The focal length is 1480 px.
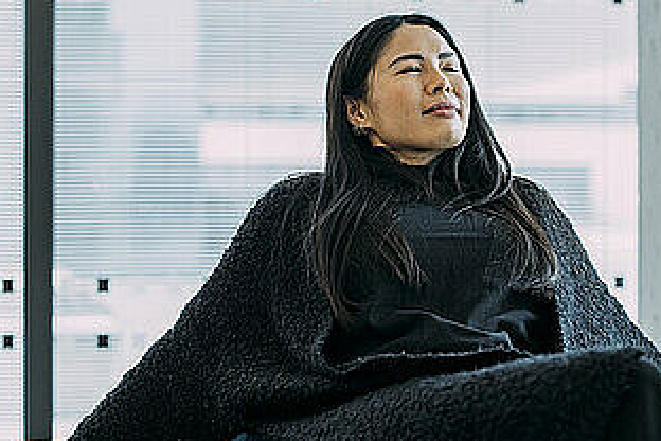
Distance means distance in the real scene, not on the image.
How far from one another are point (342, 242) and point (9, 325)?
1.27 meters

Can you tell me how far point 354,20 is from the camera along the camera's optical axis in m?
3.45

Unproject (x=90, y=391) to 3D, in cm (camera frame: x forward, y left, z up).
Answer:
(341, 55, -39)

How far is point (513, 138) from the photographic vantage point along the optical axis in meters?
3.51

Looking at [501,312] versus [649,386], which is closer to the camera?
[649,386]

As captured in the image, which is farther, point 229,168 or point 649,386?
point 229,168

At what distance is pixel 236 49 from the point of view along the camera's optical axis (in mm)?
3414

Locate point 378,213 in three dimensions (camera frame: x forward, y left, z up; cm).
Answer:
(243, -8, 1)

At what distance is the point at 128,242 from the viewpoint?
3.40 m

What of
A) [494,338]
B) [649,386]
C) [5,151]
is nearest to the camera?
[649,386]

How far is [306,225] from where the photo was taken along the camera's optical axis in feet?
8.00

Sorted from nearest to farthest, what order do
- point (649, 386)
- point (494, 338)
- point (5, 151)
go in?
1. point (649, 386)
2. point (494, 338)
3. point (5, 151)

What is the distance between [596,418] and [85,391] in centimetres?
187

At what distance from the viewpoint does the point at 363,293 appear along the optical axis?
2.37 meters

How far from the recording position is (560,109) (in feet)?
11.5

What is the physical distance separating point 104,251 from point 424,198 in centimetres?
111

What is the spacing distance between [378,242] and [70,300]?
1.22 metres

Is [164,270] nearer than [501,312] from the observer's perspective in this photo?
No

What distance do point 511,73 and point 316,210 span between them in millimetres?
1190

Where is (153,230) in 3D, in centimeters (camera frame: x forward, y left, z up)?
(340, 40, -2)

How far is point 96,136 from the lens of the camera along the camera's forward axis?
11.1 ft

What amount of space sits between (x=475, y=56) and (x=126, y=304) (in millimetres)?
1002

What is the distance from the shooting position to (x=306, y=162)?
3454mm
